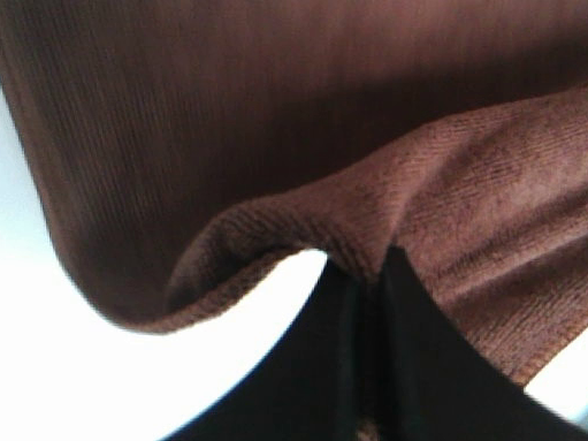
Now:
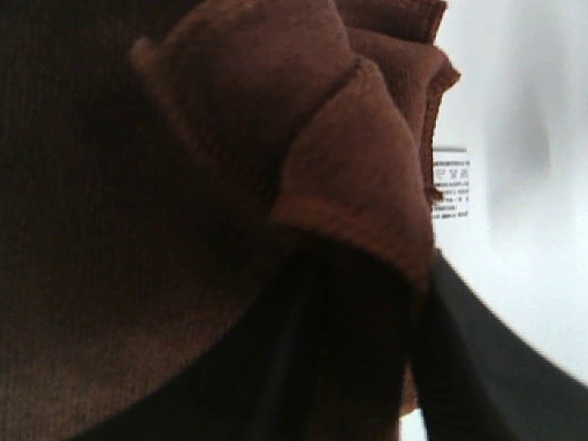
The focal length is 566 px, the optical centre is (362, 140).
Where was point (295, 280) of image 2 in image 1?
on the gripper
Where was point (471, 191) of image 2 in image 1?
out of view
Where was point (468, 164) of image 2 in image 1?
out of view
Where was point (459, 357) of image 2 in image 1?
on the gripper
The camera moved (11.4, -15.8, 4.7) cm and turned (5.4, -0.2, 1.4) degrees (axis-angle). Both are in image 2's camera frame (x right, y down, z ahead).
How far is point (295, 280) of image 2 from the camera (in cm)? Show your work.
Same point in image 1: it moves with the camera, so can't triangulate
Depth ~ 10.1 cm
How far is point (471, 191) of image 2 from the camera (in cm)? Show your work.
Same point in image 1: out of view, so can't triangulate
Depth ~ 21.1 cm
